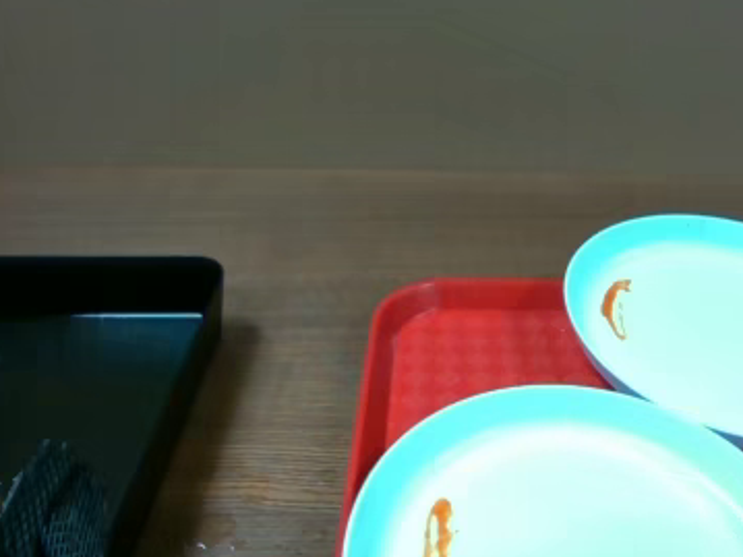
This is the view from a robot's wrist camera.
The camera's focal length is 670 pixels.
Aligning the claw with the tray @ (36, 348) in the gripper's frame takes 22.7 cm left and 14.6 cm down.
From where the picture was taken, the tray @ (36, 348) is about 38.0 cm away.
